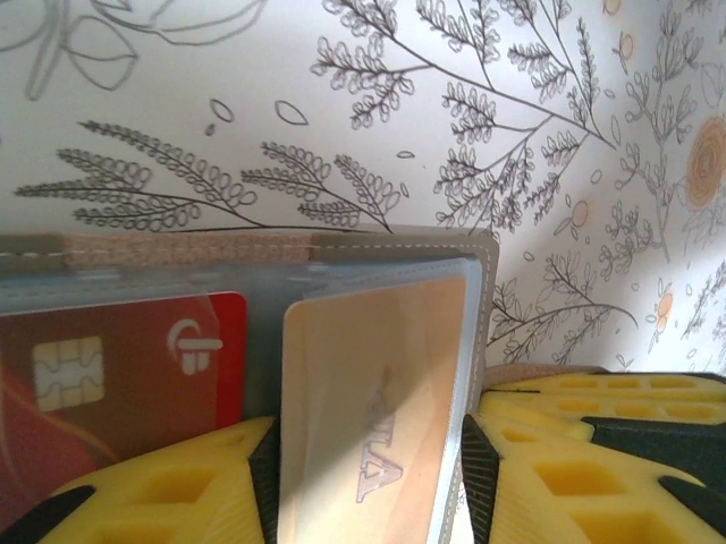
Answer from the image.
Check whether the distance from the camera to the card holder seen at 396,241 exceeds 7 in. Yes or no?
no
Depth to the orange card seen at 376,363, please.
Roughly 3.7 in.
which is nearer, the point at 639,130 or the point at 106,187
The point at 106,187, I think.
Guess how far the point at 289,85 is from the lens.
It's about 3.3 in away.
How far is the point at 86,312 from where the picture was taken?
Maybe 2.4 in.
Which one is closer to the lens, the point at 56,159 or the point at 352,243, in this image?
The point at 56,159 is in front.
